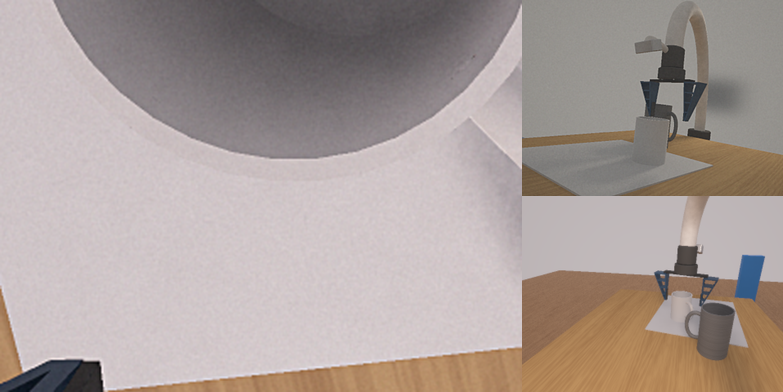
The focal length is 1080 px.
what is distance between the surface at (343, 24) and the surface at (74, 156)
(Unit: inches) Number only. 2.6
How far is it from the surface at (218, 257) over to the surface at (305, 275) in inches? Number only. 0.8
depth of the surface at (152, 58)
(Unit: inches) Number only. 6.2
Find the real distance, not the image one, between the surface at (200, 319) and the surface at (381, 360). (Unit: inches) Number only. 1.6
